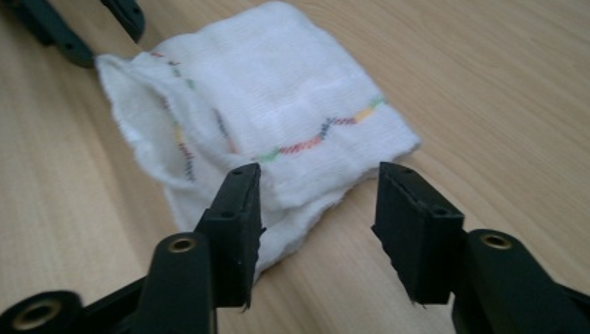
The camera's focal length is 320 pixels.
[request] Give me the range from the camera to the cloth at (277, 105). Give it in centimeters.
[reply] 17.1 centimeters
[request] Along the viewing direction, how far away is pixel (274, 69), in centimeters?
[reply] 18.0 centimeters
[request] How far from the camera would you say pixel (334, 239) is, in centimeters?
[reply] 15.7 centimeters
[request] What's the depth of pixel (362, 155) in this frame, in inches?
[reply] 6.4 inches
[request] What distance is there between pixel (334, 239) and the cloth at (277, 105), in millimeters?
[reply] 76 millimeters
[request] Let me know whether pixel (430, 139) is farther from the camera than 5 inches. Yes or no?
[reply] yes
